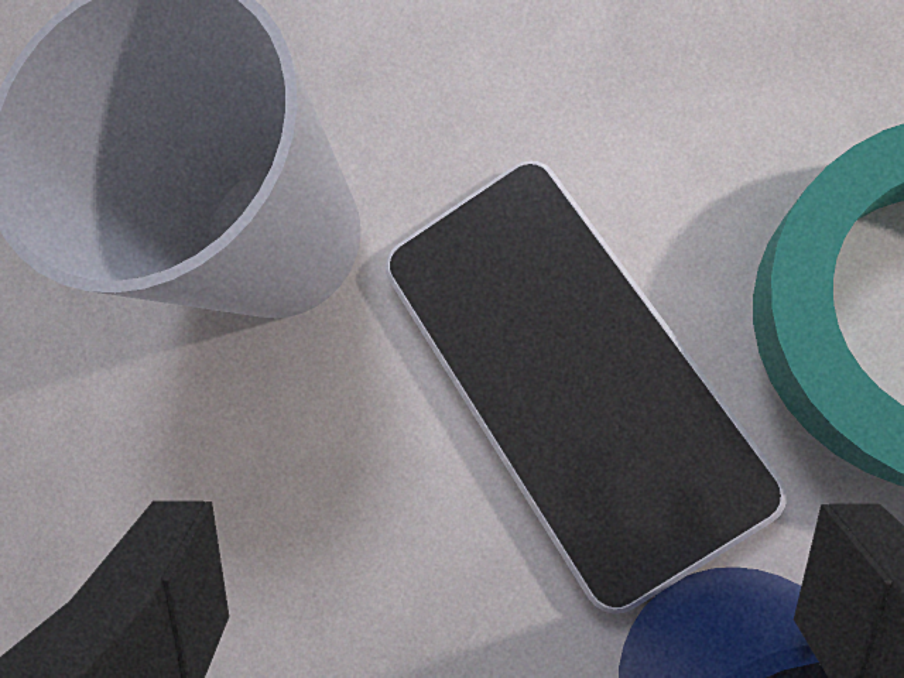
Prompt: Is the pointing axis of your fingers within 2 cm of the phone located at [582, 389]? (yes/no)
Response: no

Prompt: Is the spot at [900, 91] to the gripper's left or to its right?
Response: right

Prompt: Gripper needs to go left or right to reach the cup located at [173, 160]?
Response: left

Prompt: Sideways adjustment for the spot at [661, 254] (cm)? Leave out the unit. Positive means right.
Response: +6.0

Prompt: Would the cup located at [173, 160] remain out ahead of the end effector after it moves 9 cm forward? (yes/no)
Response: yes

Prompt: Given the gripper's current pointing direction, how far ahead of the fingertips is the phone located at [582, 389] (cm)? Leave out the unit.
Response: 10.8

